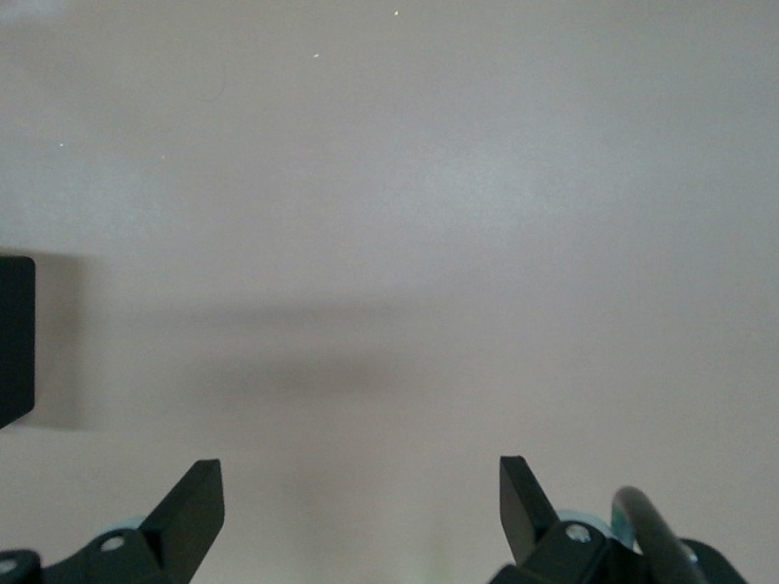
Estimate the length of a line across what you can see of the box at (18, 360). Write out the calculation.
Physical size ≈ 22.3 cm
Edges: (18, 256), (18, 419)
Size in pixels = 419 − 256 = 163 px
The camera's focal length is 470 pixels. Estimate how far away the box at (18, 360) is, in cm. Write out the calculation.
Depth = focal length × physical size / size in pixels = 470 × 22.3 / 163 = 64.3 cm
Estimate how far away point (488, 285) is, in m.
0.63
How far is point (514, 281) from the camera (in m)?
0.62
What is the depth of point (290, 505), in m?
0.68
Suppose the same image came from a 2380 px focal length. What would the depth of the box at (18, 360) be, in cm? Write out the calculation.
Depth = focal length × physical size / size in pixels = 2380 × 22.3 / 163 = 325.6 cm
